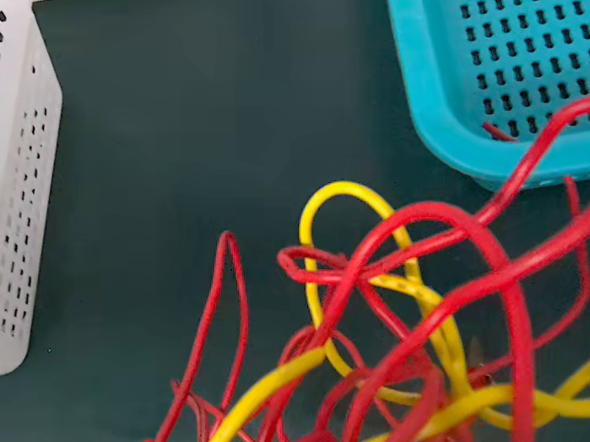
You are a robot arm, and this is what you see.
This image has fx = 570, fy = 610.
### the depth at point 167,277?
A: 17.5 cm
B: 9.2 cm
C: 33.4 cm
C

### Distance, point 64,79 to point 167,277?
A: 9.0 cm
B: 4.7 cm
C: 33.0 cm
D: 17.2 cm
D

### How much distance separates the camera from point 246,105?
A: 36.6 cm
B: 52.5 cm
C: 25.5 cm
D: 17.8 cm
A

